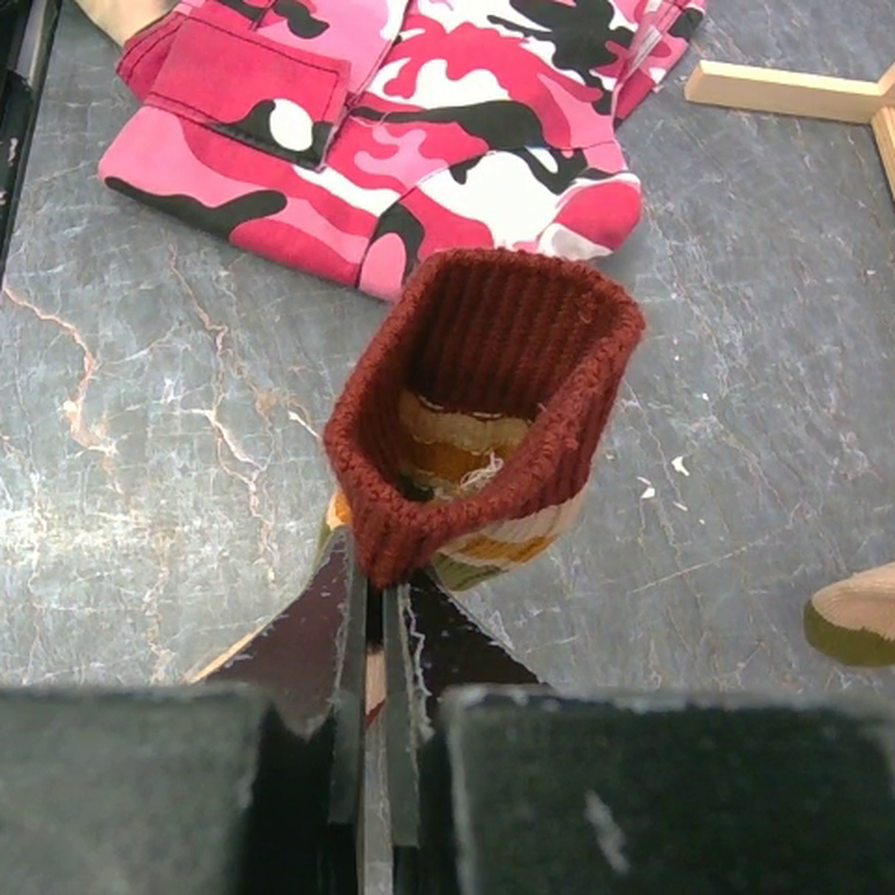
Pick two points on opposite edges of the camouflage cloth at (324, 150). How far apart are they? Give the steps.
Real span: about 28.1 cm
Edges: (109, 150), (619, 150)
Span in the image = 619 - 109 = 510 px
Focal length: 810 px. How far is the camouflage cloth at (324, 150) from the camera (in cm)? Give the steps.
Distance = focal length * real span / span in the image = 810 * 28.1 / 510 = 44.6 cm
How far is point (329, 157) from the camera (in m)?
0.429
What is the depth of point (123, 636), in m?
0.348
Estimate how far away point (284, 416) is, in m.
0.398
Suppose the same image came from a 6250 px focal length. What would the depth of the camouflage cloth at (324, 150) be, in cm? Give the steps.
Distance = focal length * real span / span in the image = 6250 * 28.1 / 510 = 344.4 cm
